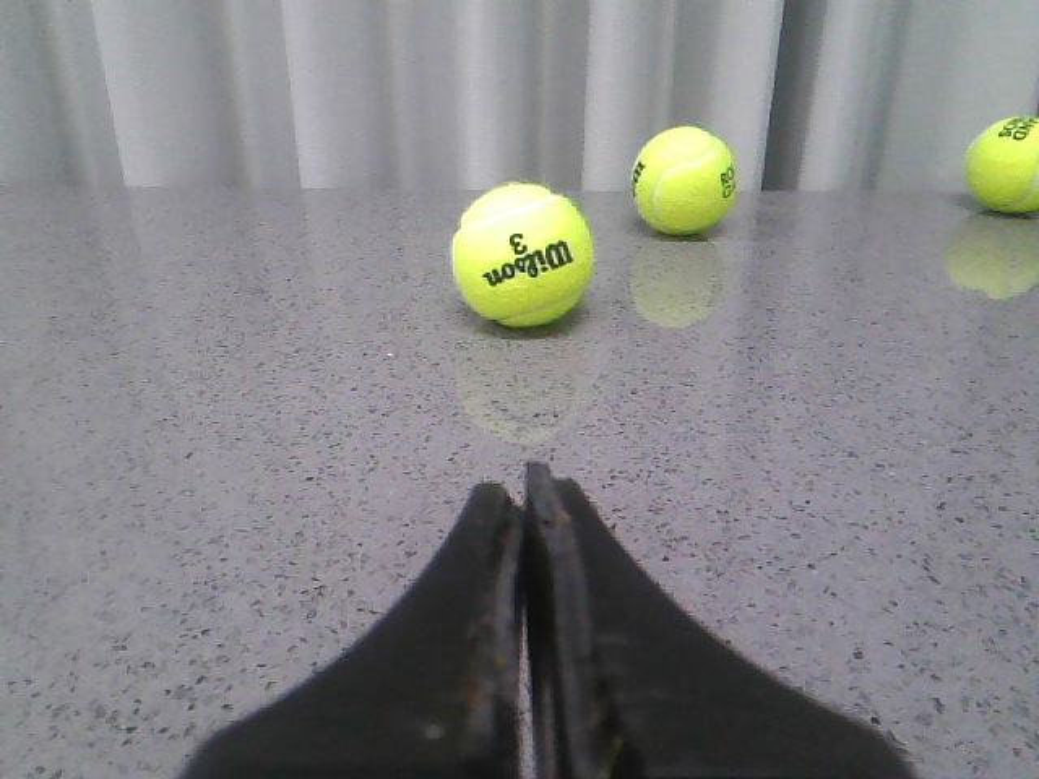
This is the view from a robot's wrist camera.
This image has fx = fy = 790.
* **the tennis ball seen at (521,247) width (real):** 66 millimeters
